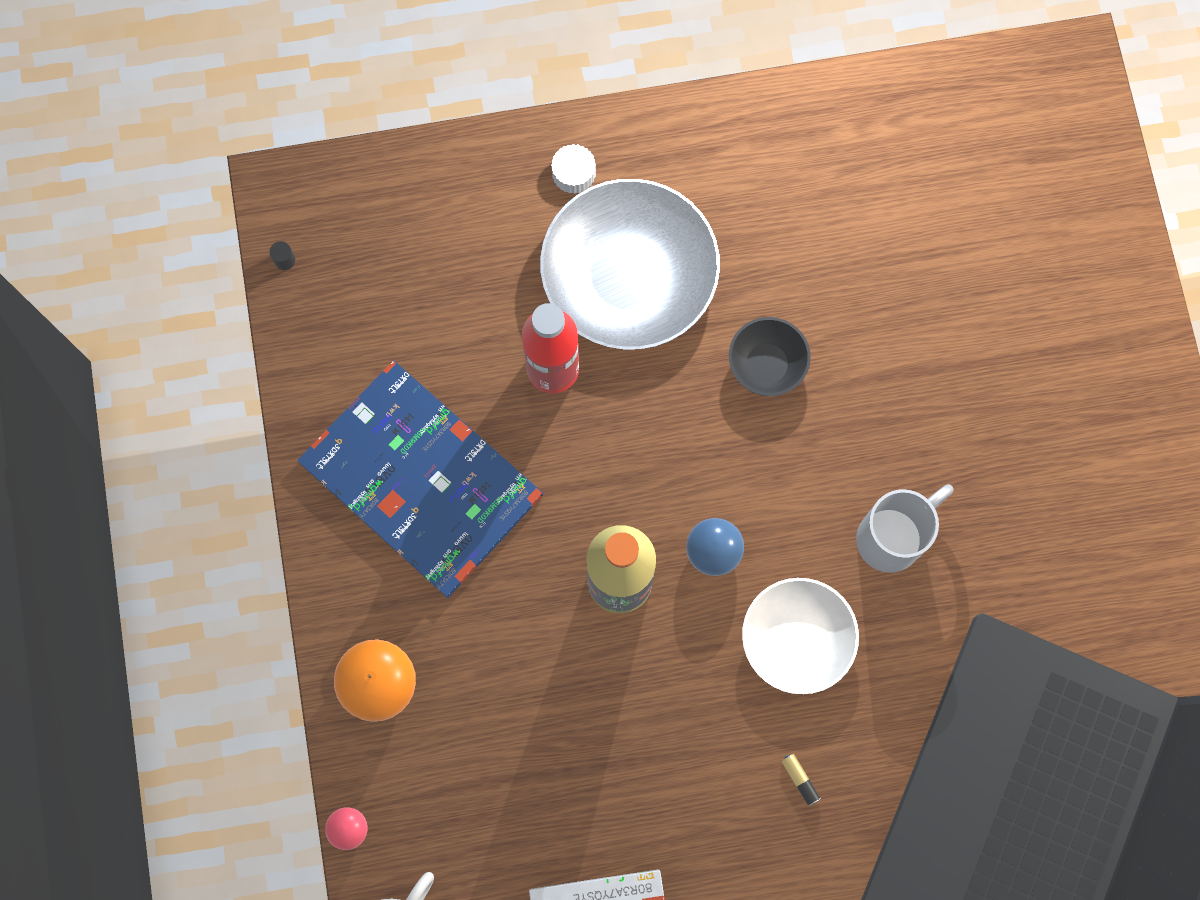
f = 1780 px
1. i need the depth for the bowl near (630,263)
The camera is 1.84 m from the bowl near (630,263).
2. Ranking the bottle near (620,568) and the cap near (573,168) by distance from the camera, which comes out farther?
The cap is farther.
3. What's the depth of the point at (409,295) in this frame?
Its depth is about 1.84 m.
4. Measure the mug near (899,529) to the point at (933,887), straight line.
The distance is about 0.35 m.
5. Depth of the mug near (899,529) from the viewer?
That's 1.78 m.
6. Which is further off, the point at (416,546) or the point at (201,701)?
The point at (201,701) sits farther back.
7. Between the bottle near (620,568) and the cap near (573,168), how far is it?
Roughly 0.47 m in a straight line.
